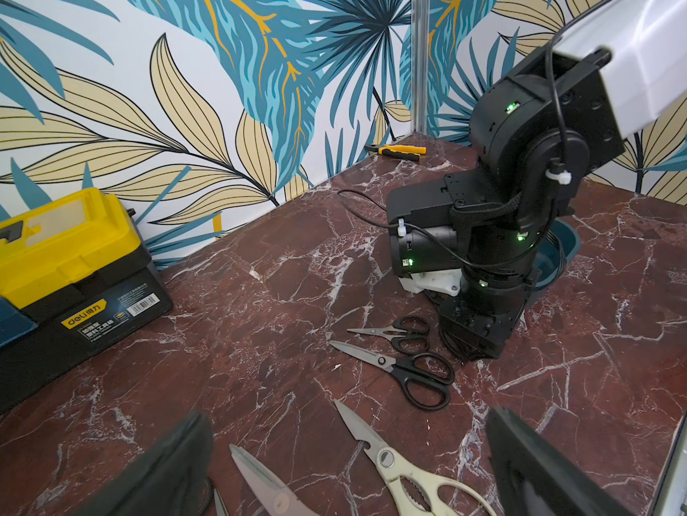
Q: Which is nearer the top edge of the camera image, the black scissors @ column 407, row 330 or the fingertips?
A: the black scissors @ column 407, row 330
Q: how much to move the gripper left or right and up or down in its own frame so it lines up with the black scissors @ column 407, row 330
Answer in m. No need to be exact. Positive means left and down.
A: -0.08, 0.18
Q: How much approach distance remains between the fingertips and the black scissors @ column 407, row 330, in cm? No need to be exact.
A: 26
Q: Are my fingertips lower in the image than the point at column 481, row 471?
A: no
